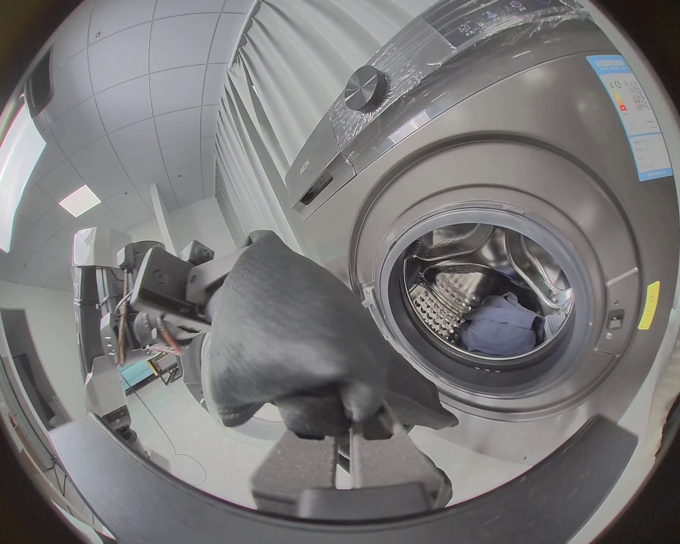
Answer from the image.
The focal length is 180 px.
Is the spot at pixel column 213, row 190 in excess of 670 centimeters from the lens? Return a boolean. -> False
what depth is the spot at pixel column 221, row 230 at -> Somewhere near 145.0 inches.
